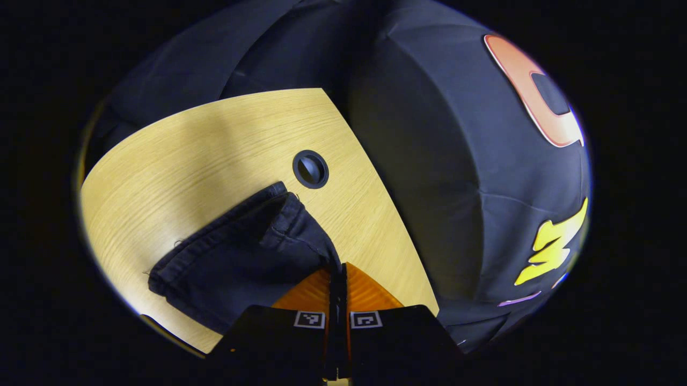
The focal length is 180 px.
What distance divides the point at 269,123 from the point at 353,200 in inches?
6.57

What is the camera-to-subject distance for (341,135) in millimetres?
271

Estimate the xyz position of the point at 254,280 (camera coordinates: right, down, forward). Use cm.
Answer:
(-7.9, 8.5, 12.1)

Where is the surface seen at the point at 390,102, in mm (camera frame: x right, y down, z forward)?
(72, -163, 216)

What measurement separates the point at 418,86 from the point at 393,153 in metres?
0.135

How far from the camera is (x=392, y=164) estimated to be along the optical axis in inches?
11.32

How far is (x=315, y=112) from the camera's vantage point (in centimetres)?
24.1

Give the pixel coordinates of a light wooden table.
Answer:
(189, 161)

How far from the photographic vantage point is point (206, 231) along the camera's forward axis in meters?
0.106

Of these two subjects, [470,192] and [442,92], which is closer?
[442,92]

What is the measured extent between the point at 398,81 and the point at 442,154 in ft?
0.458

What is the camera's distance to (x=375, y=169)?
315 mm

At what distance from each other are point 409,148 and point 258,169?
8.64 inches

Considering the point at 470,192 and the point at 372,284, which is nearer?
the point at 372,284

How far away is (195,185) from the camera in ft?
0.353

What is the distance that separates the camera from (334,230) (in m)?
0.211

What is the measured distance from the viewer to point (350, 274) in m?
0.119

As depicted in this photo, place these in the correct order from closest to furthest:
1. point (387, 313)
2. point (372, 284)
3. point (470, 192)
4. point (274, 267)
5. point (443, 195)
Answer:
point (387, 313), point (372, 284), point (274, 267), point (470, 192), point (443, 195)
